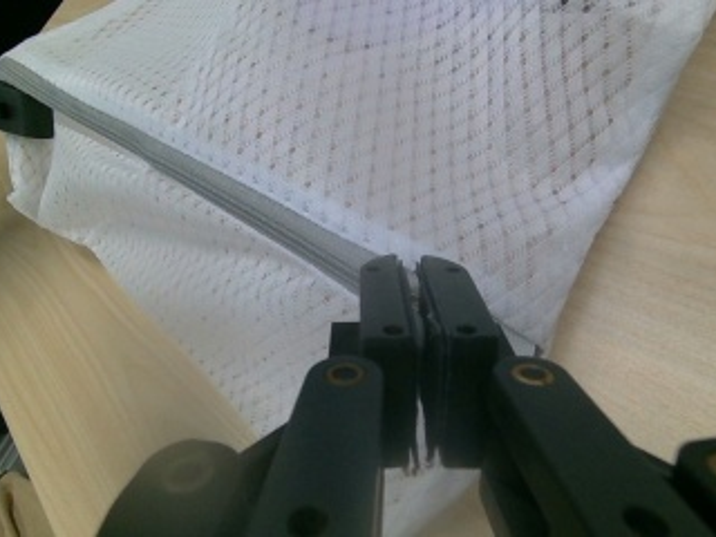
Input: Need to know how much deeper pixel (x=126, y=81) is than pixel (x=383, y=330). A rough figure will do. Reply in plain English.
Output: Estimated 6in.
Input: Need depth of pixel (x=681, y=115) from the camera. A rough figure will do. Reply in plain English.
Output: 6in from the camera.
Input: What's the z-distance of pixel (x=267, y=224) from the camera? A rough figure will do. Reply in plain English.
Output: I'd say 7in.
Input: How far back from the lens is pixel (x=265, y=66)? A rough figure will do. Reply in plain English.
Output: Estimated at 8in.
